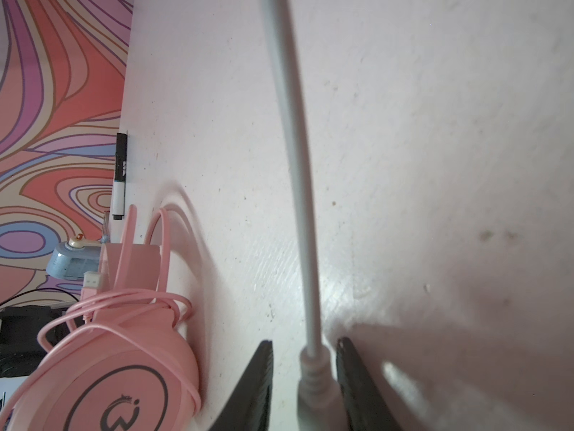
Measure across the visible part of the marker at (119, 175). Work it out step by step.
True size ≈ 14.6 cm
Opposite edges: (117, 219), (121, 133)
Size in pixels = √((121 − 117)² + (219 − 133)²) = 86 px
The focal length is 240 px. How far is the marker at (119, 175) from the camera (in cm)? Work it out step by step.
Depth = focal length × true size / size in pixels = 240 × 14.6 / 86 = 40.7 cm
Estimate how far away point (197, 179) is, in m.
0.207
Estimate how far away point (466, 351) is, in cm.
6.9
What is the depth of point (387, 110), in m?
0.087
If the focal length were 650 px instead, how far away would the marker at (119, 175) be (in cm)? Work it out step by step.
Depth = focal length × true size / size in pixels = 650 × 14.6 / 86 = 110.3 cm
